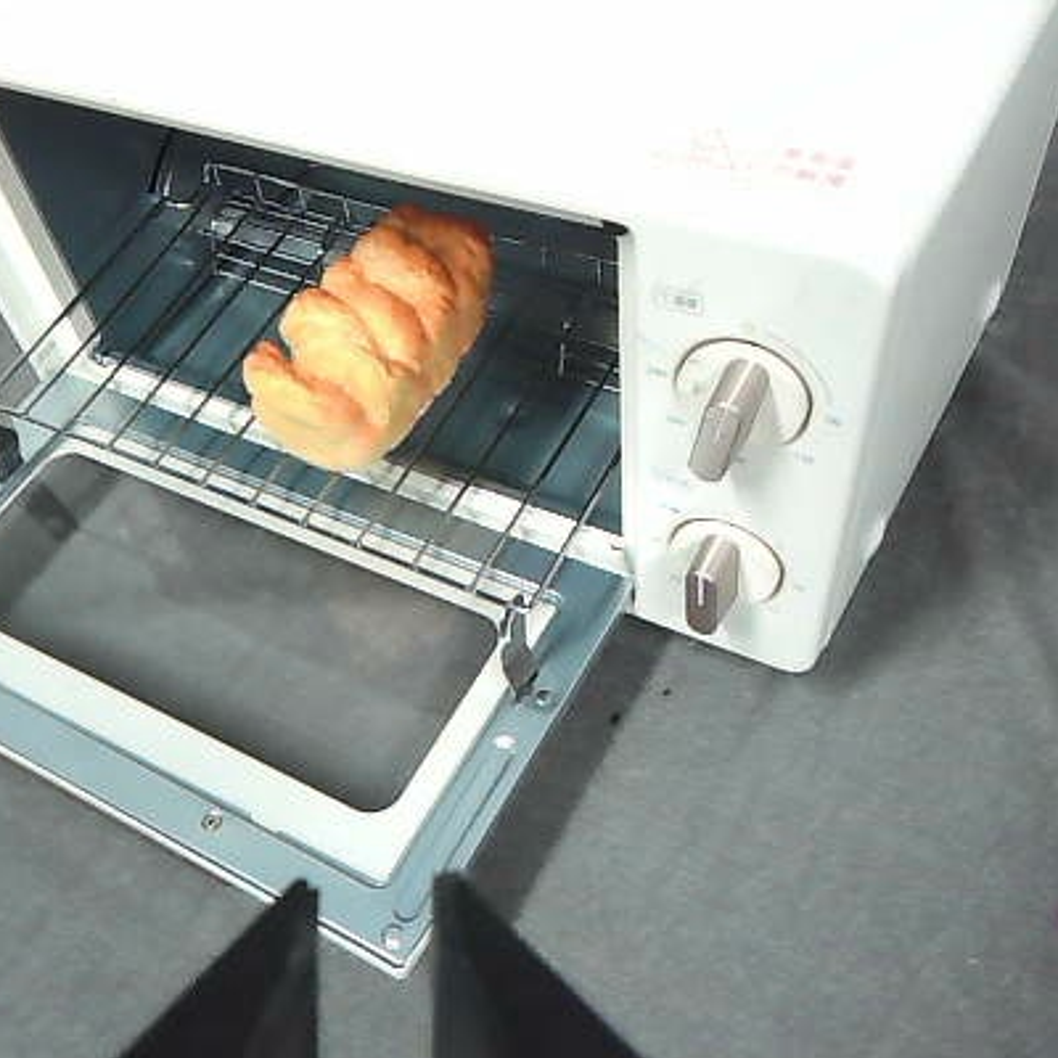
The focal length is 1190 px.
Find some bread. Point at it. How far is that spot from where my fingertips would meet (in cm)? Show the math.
Where the fingertips would meet: at (379, 917), depth ≈ 12.3 cm
Bread: at (382, 337), depth ≈ 40.6 cm
Forward = object depth - fingertip depth = 40.6 - 12.3 = 28.3 cm
Right of the fingertips ≈ 0.3 cm
Down from the fingertips ≈ -13.0 cm
Straight-line distance = √(forward² + right² + down²) = √(28.3² + 0.3² + (-13.0)²) = 31.1 cm
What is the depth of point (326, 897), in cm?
38.2
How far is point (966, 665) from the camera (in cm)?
42.9
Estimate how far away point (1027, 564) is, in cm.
44.7
